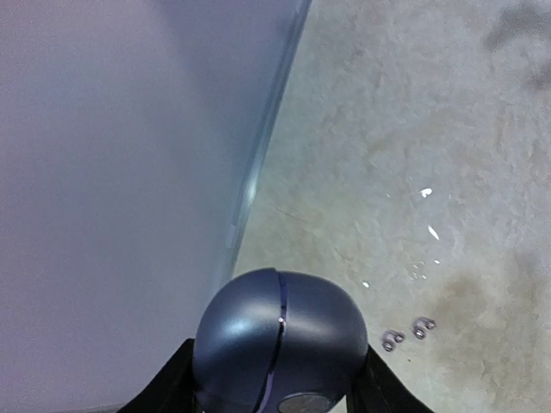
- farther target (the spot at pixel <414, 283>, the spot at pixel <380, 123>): the spot at pixel <380, 123>
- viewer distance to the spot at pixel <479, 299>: 27.4 centimetres
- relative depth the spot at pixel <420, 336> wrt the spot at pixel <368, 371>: 23.9 centimetres
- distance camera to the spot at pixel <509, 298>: 25.1 centimetres
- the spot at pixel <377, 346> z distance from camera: 34.3 centimetres
